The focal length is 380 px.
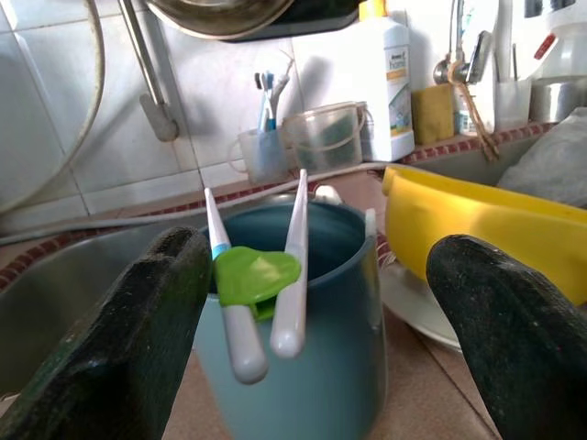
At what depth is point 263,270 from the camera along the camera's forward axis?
4.07 inches

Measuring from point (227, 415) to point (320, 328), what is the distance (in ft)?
0.20

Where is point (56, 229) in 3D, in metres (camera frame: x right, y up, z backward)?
(-0.334, -0.016, -0.513)

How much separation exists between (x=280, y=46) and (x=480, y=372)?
1.869 feet

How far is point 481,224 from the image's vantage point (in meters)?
0.15

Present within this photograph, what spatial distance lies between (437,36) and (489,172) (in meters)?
0.24

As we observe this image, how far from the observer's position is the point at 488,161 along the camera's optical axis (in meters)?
0.59

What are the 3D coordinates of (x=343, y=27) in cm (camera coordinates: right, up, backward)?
(7.4, 29.3, -56.7)

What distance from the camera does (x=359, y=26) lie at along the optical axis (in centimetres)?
52.0

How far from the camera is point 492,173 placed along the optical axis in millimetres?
602

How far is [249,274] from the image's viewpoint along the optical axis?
10.3cm

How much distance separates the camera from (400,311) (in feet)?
0.59

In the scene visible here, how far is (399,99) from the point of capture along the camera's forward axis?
1.741 feet

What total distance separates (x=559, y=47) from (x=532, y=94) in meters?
0.08

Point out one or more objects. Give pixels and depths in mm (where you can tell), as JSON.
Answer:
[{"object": "green hinge", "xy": [255, 277], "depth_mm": 101}, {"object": "mug", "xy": [311, 330]}]

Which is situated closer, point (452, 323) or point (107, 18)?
point (452, 323)

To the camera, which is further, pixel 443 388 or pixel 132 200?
pixel 132 200

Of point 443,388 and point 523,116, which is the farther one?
point 523,116
